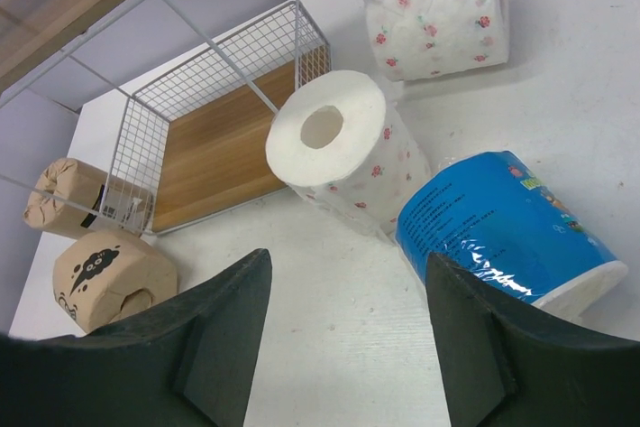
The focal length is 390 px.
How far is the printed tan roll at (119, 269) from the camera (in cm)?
43.1
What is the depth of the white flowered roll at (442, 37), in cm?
34.7
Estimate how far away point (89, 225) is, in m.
0.513
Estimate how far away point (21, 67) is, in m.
0.293
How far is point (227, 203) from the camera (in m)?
0.492
